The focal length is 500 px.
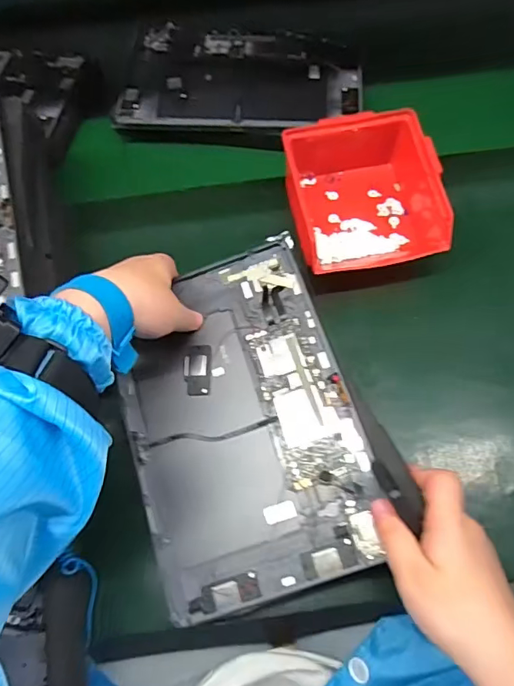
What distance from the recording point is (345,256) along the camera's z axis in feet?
1.513

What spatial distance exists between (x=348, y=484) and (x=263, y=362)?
0.363 feet

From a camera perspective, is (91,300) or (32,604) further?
(32,604)

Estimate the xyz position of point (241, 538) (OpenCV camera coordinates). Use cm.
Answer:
(-1.1, 13.8, 34.5)

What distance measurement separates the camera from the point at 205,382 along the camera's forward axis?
388mm

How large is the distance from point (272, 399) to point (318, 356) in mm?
49

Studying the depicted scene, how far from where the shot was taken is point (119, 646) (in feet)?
1.653

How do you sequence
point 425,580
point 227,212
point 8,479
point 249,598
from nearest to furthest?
point 8,479 → point 425,580 → point 249,598 → point 227,212

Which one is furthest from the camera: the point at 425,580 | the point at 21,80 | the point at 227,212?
the point at 21,80

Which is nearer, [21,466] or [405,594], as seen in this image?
[21,466]

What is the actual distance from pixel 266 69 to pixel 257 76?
0.014 meters

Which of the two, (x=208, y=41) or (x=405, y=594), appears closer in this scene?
(x=405, y=594)

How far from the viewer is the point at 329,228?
0.473 m

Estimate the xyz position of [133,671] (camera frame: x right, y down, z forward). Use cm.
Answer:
(-13.4, 35.6, 52.5)

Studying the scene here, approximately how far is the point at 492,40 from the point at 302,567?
2.512 ft

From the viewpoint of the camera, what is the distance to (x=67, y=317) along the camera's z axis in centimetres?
27.9

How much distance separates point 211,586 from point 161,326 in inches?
7.14

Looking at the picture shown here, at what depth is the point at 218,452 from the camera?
369mm

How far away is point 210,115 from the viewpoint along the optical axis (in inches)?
20.50

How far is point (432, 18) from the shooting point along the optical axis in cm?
71.9

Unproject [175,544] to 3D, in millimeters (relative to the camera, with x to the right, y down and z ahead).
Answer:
(-58, 144, 348)

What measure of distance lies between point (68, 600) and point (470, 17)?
85.3 cm

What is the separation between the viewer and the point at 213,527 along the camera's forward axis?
1.151ft
